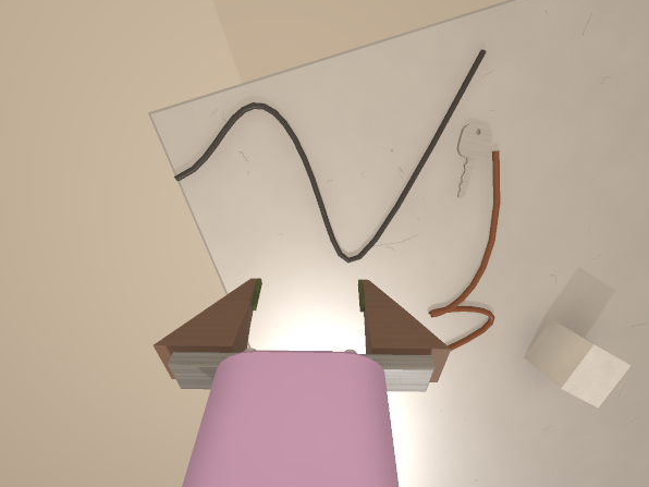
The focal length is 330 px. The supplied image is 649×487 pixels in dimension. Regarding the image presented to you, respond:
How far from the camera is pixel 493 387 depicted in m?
0.30

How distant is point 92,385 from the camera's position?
37.64 inches

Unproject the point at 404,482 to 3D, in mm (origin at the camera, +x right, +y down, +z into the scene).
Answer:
(76, 226, 317)

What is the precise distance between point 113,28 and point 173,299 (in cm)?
66.1

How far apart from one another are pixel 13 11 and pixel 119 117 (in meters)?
0.28

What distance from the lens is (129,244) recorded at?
2.872 ft

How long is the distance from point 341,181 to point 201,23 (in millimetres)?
766

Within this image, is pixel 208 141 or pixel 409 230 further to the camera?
pixel 409 230

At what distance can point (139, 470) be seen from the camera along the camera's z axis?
3.405 ft

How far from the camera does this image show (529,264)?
0.28 m

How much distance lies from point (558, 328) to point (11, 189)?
43.76 inches

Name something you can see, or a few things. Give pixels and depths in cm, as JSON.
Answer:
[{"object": "key", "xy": [472, 150], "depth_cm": 24.5}, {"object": "cube", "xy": [576, 364], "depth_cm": 25.5}]

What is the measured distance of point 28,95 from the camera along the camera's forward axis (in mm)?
773

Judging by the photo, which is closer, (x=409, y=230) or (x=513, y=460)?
(x=409, y=230)

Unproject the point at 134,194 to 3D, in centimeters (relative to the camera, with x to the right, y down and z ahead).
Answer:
(-47.8, -12.5, 84.8)

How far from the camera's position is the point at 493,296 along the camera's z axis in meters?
0.28

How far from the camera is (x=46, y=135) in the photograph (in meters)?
0.80
